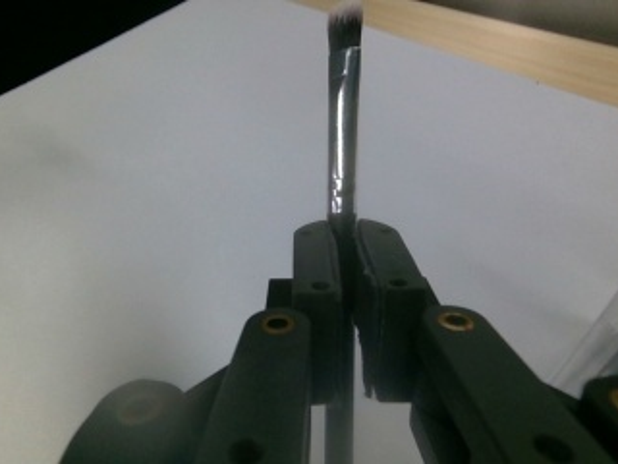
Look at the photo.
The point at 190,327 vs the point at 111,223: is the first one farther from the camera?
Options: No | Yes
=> No
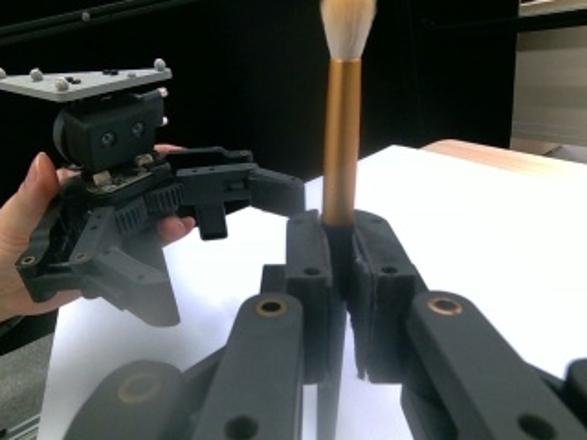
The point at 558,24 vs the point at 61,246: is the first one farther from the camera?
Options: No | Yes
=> Yes
